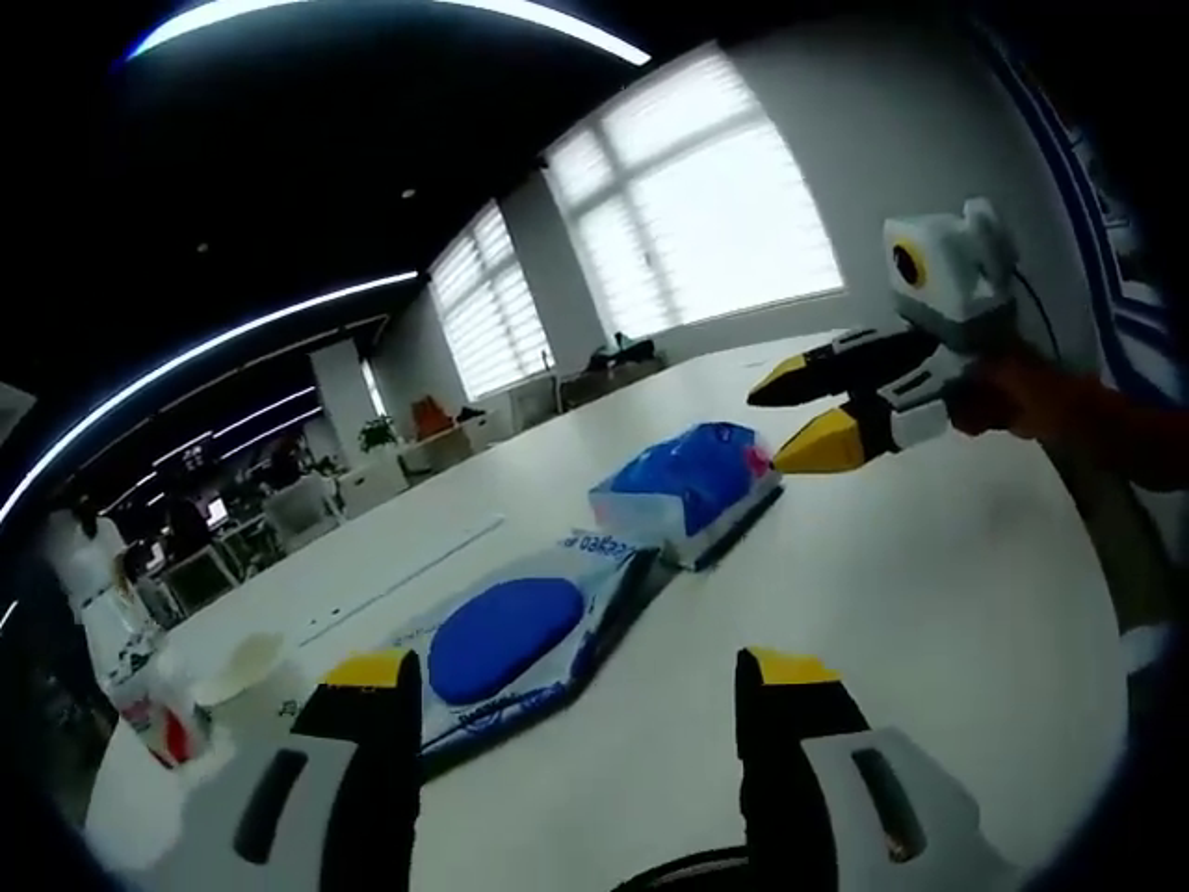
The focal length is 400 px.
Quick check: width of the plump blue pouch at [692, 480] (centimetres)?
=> Just about 8.5cm.
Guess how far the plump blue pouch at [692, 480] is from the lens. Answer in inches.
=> Its depth is about 10.4in.
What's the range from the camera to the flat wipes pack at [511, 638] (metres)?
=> That's 0.217m.
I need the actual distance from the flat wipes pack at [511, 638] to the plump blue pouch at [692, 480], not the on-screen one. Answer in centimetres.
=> They're about 15.6cm apart.
